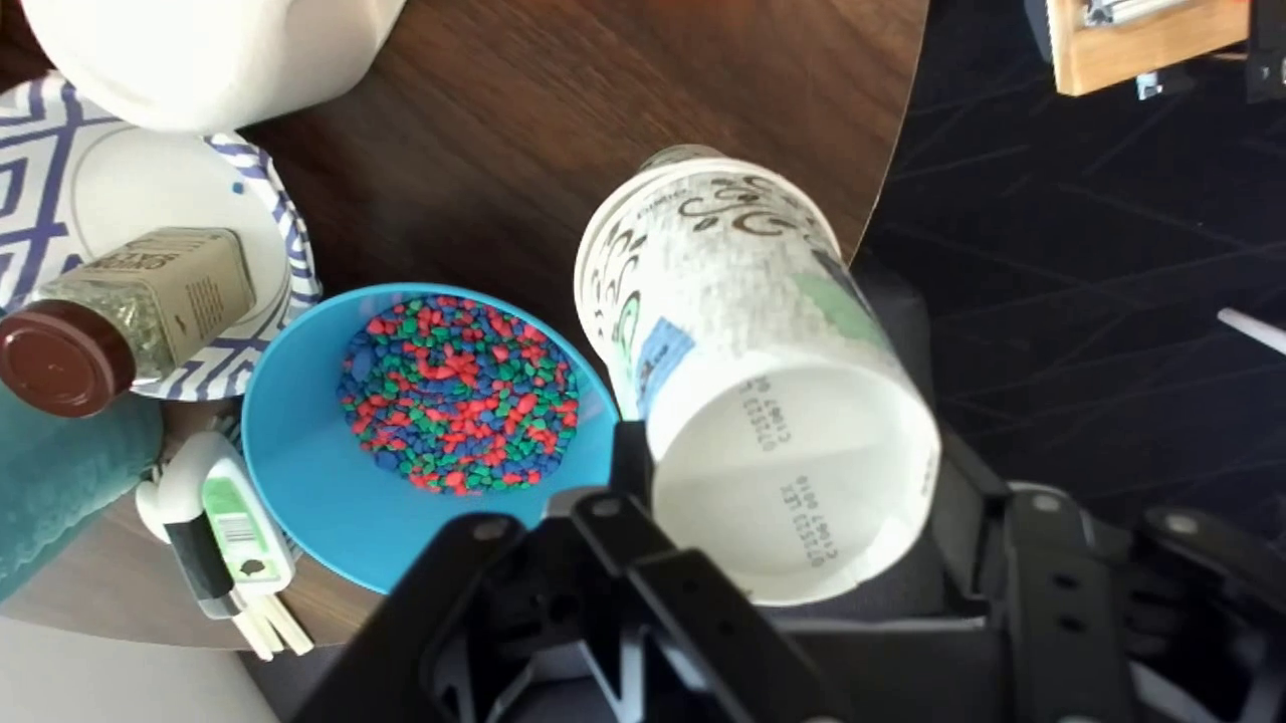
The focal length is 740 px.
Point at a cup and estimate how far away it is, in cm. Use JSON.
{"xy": [734, 332], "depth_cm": 14.9}
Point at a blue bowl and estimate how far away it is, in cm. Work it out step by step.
Location: (364, 520)
Endpoints: (259, 491), (572, 347)
Span in the image = sqrt((572 - 259)^2 + (491 - 347)^2) = 345 px
Physical span ≈ 16.1 cm
Depth = focal length * physical span / span in the image = 740 * 16.1 / 345 = 34.5 cm
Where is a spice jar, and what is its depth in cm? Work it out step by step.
Location: (132, 312)
Endpoints: (94, 260), (155, 379)
Span in the image = sqrt((155 - 94)^2 + (379 - 260)^2) = 134 px
Physical span ≈ 5.6 cm
Depth = focal length * physical span / span in the image = 740 * 5.6 / 134 = 30.9 cm
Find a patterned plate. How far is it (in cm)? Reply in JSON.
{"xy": [104, 179], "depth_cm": 34.0}
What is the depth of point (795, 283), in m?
0.16
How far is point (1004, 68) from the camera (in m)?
1.29
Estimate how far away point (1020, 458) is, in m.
1.67
